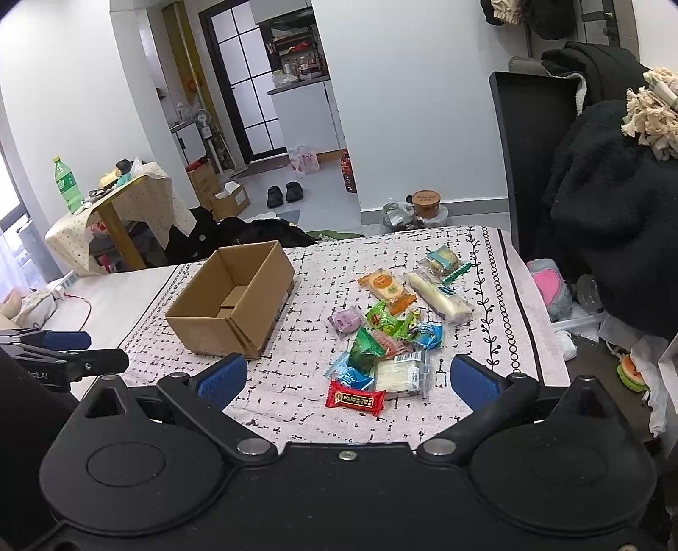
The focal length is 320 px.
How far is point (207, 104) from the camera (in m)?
2.81
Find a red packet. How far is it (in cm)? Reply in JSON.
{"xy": [363, 400], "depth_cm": 36.3}
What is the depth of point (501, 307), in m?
0.42
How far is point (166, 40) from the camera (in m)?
2.23
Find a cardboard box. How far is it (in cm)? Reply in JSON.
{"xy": [227, 280], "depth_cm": 63.8}
